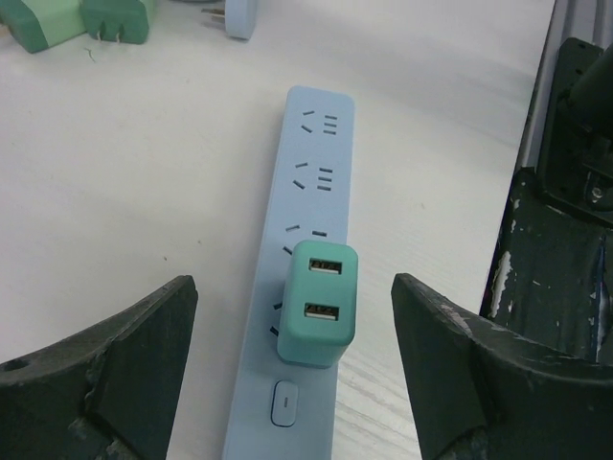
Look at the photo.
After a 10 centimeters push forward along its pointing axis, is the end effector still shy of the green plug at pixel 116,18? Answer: Yes.
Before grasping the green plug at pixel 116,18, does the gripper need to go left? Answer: Yes.
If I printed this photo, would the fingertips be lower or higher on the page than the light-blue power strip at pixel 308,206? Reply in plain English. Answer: In the photo, the fingertips appear lower than the light-blue power strip at pixel 308,206.
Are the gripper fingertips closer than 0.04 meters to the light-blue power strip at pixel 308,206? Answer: No.
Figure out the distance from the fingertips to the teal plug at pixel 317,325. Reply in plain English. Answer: Distance from the claw tips to the teal plug at pixel 317,325 is estimated at 0.017 meters.
